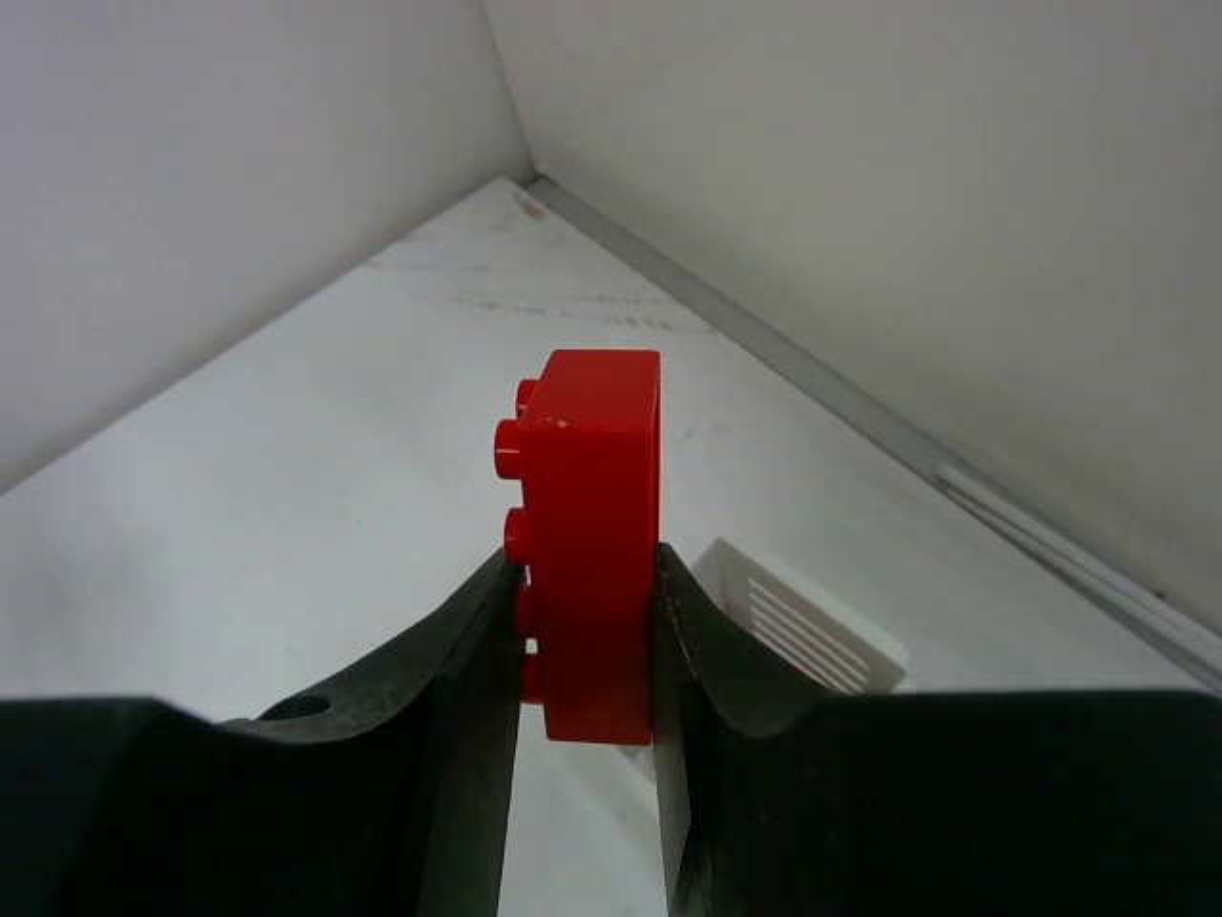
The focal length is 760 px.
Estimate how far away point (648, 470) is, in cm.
11.3
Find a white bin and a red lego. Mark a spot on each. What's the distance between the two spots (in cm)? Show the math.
White bin: pixel (812, 640), depth ≈ 26.4 cm
Red lego: pixel (596, 478), depth ≈ 11.4 cm
Difference in the image plane ≈ 9.3 cm
Depth difference = 26.4 − 11.4 = 15.0 cm
Distance = √(difference in the image plane² + depth difference²) = √(9.3² + 15.0²) = 17.6 cm
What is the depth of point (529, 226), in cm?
54.5
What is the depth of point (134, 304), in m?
0.490
